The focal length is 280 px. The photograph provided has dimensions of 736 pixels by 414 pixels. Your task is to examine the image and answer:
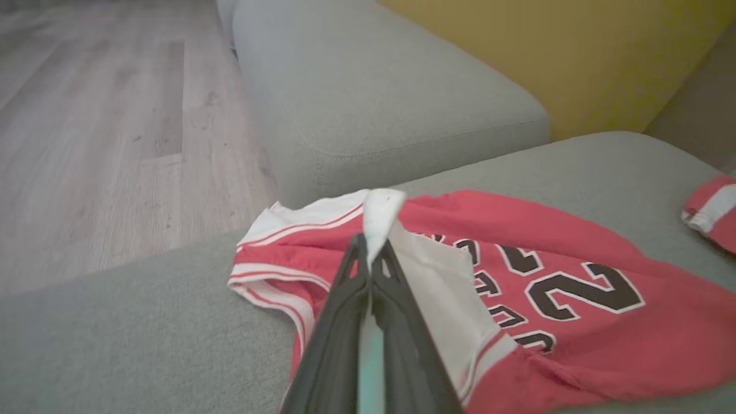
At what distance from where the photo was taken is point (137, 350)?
0.196 m

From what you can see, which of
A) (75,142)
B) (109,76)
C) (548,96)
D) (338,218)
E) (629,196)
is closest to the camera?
(338,218)

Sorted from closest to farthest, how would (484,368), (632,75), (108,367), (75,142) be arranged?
(484,368) < (108,367) < (632,75) < (75,142)

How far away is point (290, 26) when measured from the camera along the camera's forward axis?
75.0 cm

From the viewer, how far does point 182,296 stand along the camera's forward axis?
0.230 metres

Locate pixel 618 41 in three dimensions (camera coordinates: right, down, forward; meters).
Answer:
(0.466, -0.335, 0.496)

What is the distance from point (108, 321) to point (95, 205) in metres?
0.786

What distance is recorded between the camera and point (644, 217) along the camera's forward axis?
315mm

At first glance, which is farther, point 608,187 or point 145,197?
point 145,197

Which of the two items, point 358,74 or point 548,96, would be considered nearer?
point 358,74

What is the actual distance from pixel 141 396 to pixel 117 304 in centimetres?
8.7

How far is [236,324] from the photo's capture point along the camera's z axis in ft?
0.697

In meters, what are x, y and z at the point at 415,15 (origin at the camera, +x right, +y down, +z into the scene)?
(0.169, -0.734, 0.986)

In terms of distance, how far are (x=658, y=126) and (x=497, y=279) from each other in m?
0.835

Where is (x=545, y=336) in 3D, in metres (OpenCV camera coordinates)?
(0.123, 0.081, 0.191)

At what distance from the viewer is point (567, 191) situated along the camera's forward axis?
34.1cm

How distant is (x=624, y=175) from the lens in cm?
38.2

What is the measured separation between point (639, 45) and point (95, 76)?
78.34 inches

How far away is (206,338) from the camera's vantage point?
0.204 m

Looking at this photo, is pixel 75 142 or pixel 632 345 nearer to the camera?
pixel 632 345

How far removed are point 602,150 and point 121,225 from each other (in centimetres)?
107.2

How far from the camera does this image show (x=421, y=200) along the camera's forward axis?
1.006 feet

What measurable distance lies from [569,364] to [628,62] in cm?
61.9
